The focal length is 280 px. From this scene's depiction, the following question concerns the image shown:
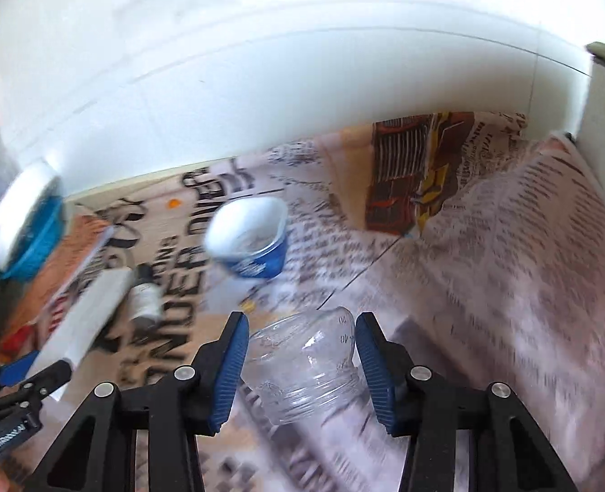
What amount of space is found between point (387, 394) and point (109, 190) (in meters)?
0.422

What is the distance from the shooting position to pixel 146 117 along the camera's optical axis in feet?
0.863

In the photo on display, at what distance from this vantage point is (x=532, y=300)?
0.400 feet

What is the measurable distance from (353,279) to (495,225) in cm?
11.9

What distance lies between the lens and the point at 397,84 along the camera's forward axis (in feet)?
0.739

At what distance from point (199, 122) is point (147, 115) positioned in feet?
0.221

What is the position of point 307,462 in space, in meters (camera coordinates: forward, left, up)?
(0.138, -0.003, -0.138)

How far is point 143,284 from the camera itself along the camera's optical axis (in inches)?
8.83

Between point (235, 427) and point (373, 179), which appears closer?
point (235, 427)

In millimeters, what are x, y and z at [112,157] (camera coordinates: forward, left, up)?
(304, 259, 123)

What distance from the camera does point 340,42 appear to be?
0.659ft

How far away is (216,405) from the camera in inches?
2.60

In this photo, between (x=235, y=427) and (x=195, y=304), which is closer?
(x=235, y=427)

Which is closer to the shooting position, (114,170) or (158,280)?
(158,280)

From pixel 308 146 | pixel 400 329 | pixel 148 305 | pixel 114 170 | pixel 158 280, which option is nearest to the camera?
pixel 400 329

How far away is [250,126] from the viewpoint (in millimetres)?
275

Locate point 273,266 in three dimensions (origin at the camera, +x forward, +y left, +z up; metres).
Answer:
(0.225, 0.024, -0.016)

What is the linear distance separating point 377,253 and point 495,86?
0.729 ft

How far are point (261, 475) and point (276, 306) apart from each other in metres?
0.130

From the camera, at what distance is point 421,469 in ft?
0.130

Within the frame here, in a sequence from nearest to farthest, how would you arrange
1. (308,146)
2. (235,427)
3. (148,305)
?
(235,427) < (148,305) < (308,146)

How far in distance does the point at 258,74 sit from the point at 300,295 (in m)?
0.208

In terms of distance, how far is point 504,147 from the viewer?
0.224 meters
